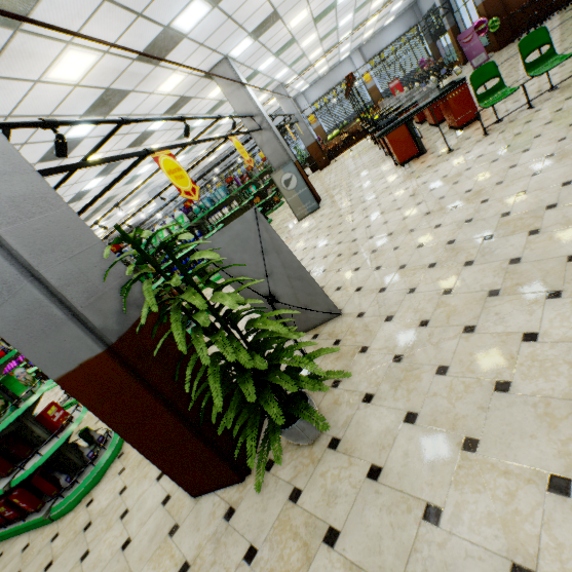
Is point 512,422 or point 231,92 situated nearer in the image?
point 512,422

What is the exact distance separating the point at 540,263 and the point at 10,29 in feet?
21.4

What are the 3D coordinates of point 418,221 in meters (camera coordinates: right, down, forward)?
(2.02, -0.99, 4.88)

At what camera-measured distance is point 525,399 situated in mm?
1883

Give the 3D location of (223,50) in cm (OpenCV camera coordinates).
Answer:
(-168, -640, 892)

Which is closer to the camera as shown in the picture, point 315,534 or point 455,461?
point 455,461

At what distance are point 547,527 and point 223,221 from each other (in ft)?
47.3

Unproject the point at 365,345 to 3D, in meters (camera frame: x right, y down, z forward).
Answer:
(0.79, 0.59, 3.25)

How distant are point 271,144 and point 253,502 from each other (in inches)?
390

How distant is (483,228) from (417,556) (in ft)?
10.7

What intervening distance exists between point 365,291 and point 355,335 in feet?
2.77

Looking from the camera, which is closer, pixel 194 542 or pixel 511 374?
pixel 511 374

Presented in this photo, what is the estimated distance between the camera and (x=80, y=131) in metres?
7.93

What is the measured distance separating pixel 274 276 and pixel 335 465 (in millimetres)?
2013

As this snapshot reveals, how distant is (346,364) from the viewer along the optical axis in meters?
3.19

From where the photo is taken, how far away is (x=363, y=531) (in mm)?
1881

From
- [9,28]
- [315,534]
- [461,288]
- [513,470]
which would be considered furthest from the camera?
[9,28]

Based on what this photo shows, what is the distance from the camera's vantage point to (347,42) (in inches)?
767

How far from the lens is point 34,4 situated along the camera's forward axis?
4.10 m

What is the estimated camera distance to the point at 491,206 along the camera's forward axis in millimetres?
3896

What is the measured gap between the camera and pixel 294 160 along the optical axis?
10623 millimetres

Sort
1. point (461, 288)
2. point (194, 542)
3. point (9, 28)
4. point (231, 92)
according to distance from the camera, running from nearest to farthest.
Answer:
point (194, 542), point (461, 288), point (9, 28), point (231, 92)

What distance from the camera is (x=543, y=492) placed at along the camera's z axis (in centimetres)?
151
